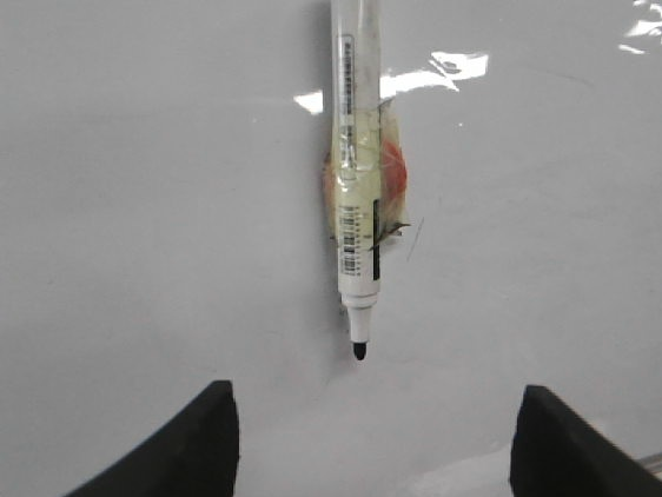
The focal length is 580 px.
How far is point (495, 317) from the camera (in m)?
0.232
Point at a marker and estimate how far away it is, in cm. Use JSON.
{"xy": [357, 140], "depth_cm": 18.7}
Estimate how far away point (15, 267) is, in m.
0.197
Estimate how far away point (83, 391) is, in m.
0.209
